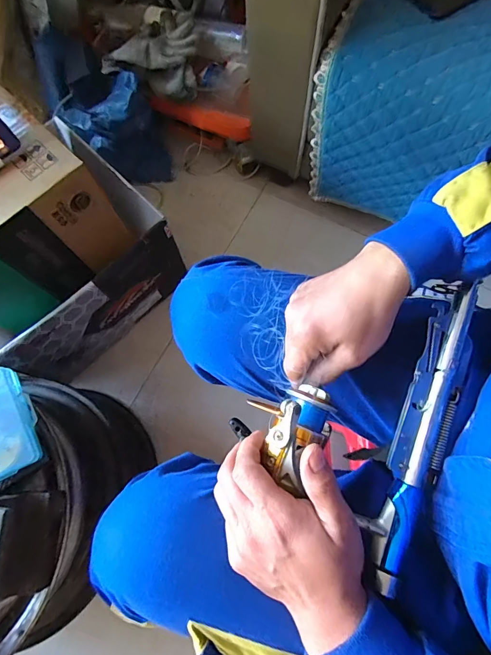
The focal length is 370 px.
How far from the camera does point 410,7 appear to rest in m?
0.572

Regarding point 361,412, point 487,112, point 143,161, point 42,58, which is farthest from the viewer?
point 143,161

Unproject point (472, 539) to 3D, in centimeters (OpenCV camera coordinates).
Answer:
(13.9, 13.0, 23.2)

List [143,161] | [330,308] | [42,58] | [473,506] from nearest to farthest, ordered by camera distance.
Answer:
[473,506], [330,308], [42,58], [143,161]

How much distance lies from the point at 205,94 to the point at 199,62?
0.194 ft

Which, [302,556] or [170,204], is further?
[170,204]

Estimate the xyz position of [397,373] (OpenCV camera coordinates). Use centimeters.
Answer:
(14.9, 4.5, 36.8)

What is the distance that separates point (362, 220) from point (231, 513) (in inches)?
32.21

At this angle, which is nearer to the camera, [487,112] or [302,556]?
[302,556]

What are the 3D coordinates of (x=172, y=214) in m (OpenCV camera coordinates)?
(-0.189, -0.294, 0.964)

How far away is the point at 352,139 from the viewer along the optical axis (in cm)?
66.1

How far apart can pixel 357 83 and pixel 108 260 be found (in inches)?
20.21

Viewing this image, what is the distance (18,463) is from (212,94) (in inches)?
31.42

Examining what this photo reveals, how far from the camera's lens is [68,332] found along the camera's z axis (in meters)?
0.686

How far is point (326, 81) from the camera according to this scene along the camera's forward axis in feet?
1.962

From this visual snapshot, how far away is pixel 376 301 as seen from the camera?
0.282m

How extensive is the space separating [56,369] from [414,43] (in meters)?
0.832

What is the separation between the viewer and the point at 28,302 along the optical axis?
620 millimetres

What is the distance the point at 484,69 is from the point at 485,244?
0.430m

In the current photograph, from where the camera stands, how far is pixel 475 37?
0.547 metres

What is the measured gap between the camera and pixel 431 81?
54.9 centimetres

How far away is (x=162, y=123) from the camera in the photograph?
39.04 inches

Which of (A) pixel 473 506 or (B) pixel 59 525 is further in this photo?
(B) pixel 59 525
